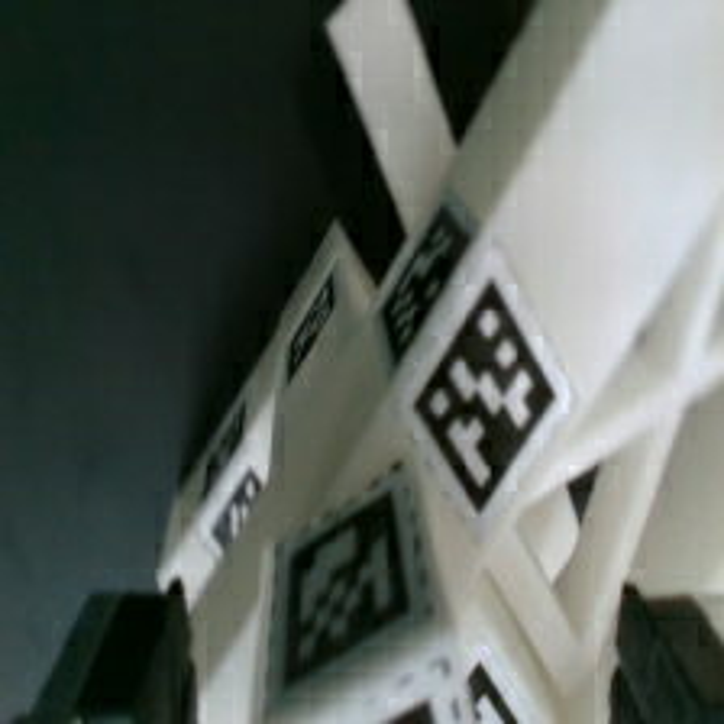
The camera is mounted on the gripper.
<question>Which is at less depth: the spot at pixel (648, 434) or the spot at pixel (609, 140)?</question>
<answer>The spot at pixel (609, 140)</answer>
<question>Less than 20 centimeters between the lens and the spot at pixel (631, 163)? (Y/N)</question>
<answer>Y</answer>
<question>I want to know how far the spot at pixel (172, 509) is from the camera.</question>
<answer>Approximately 20.2 centimeters</answer>
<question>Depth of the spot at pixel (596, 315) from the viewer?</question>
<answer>Approximately 9.9 centimeters</answer>
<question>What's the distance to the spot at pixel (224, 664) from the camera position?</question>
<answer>Approximately 10.5 centimeters</answer>
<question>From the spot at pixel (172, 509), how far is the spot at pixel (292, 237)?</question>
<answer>Approximately 7.8 centimeters</answer>
